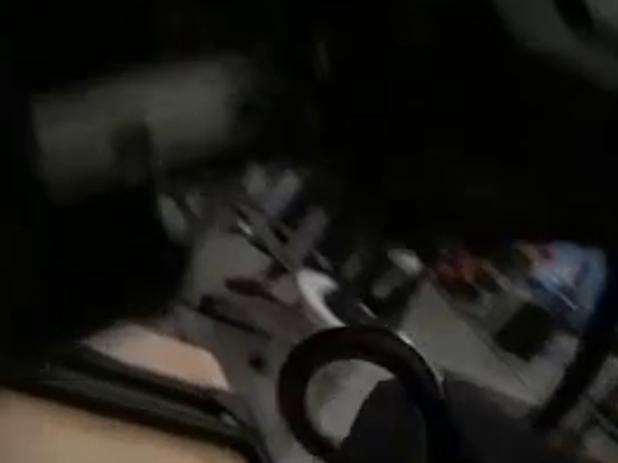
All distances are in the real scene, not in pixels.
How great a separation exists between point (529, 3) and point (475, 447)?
0.256ft

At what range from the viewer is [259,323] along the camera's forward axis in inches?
126.95

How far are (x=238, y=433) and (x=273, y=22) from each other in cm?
72.6

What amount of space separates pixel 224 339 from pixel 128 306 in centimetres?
298.1

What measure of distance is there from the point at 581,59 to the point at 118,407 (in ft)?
2.201

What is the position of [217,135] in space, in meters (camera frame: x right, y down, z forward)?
(-0.013, -0.014, 0.114)

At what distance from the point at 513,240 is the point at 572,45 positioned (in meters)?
0.033

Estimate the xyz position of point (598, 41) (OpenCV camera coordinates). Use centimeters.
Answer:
(4.9, -3.2, 12.8)

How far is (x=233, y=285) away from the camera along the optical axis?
3.355m

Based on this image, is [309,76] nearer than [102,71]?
No

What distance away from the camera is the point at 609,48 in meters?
0.128

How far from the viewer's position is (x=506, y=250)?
125 millimetres

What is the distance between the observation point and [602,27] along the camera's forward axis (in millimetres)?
133

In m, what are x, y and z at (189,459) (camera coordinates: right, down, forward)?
(-0.115, 0.222, 0.737)

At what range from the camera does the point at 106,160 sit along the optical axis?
10.2 centimetres

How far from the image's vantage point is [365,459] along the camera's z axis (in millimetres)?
77

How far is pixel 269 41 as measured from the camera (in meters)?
0.120

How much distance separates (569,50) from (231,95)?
2.12 inches

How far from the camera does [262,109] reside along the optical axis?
120mm
